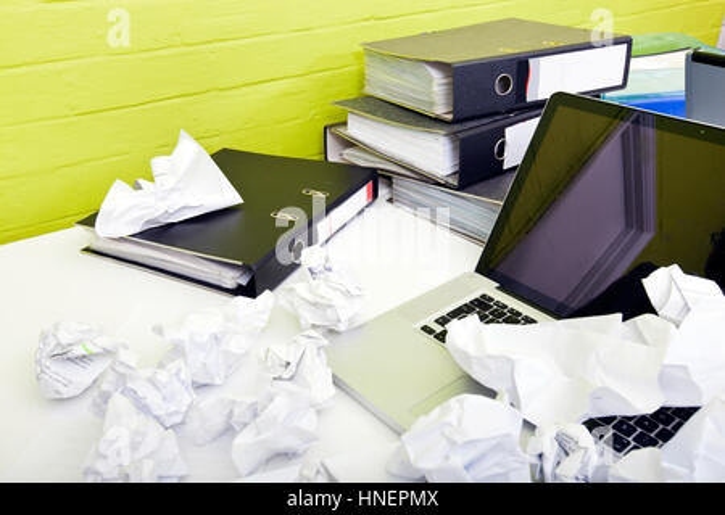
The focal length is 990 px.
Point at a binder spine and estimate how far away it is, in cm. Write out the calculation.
Pixel: (513, 81)
Opposite edges: (453, 95), (630, 53)
Span in the image = √((630 - 453)² + (95 - 53)²) = 182 px
Actual span ≈ 23.9 cm
Distance from the camera = focal length · actual span / span in the image = 990 · 23.9 / 182 = 130.0 cm
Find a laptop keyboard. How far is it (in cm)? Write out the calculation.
Pixel: (601, 425)
Opposite edges: (453, 309), (666, 441)
Span in the image = √((666 - 453)² + (441 - 309)²) = 251 px
Actual span ≈ 24.4 cm
Distance from the camera = focal length · actual span / span in the image = 990 · 24.4 / 251 = 96.2 cm
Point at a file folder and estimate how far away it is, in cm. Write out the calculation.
Pixel: (255, 221)
Opposite edges: (84, 250), (374, 179)
Span in the image = √((374 - 84)² + (250 - 179)²) = 299 px
Actual span ≈ 37.5 cm
Distance from the camera = focal length · actual span / span in the image = 990 · 37.5 / 299 = 124.2 cm
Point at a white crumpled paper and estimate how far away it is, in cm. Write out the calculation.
Pixel: (563, 366)
Opposite edges: (450, 351), (658, 379)
Span in the image = √((658 - 450)² + (379 - 351)²) = 210 px
Actual span ≈ 20.9 cm
Distance from the camera = focal length · actual span / span in the image = 990 · 20.9 / 210 = 98.5 cm
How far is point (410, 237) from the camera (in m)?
1.314
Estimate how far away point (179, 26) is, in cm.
139.0
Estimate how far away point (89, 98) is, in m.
1.358
